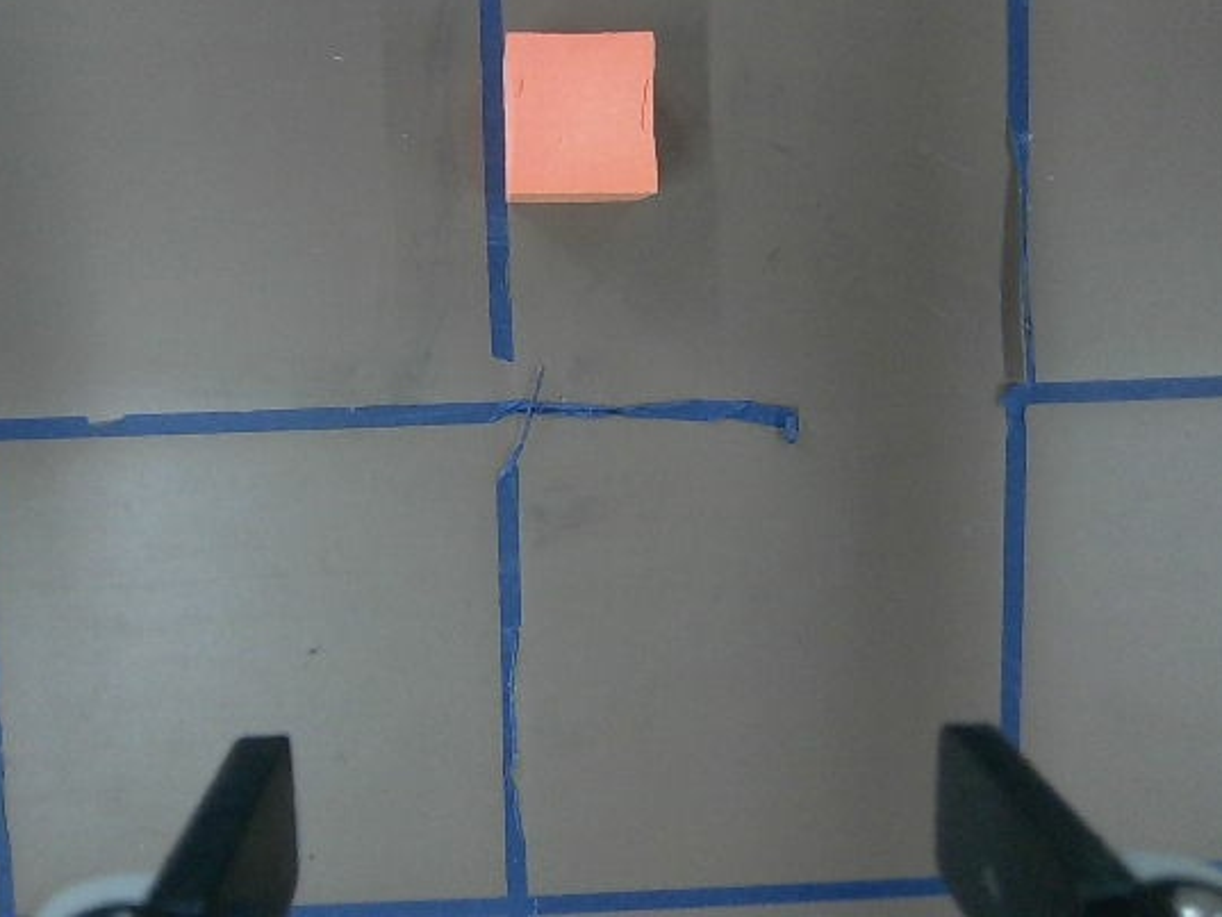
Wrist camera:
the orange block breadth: 0.06 m
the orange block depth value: 0.42 m
